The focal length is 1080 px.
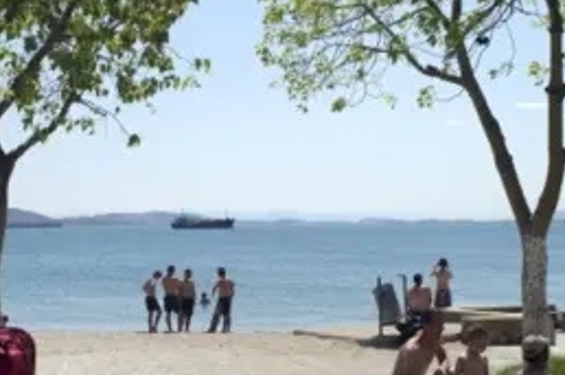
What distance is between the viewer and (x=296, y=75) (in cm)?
1529

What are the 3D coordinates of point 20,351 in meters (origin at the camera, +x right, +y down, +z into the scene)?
(-2.08, 1.30, 8.49)

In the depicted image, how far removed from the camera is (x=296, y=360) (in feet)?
64.4

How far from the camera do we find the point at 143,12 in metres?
12.1

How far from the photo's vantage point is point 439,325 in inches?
411

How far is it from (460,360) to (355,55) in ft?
19.1

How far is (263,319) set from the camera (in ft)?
171

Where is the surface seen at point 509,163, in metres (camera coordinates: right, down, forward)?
(3.09, -0.33, 14.91)

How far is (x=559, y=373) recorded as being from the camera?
13857mm

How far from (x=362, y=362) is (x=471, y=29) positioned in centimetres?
778

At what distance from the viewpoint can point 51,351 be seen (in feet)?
67.6

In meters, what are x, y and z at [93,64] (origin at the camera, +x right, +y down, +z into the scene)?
(-2.02, -1.31, 11.45)

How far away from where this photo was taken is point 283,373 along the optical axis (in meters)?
17.8

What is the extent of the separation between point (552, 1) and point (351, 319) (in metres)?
39.2

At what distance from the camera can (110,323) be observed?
49.6 metres
